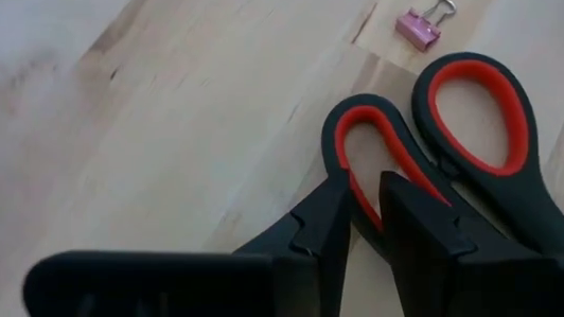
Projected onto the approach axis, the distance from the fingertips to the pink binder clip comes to 4 cm.
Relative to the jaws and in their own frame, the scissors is 5 cm right, 0 cm up and 0 cm forward.
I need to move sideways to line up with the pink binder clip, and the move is 2 cm right.
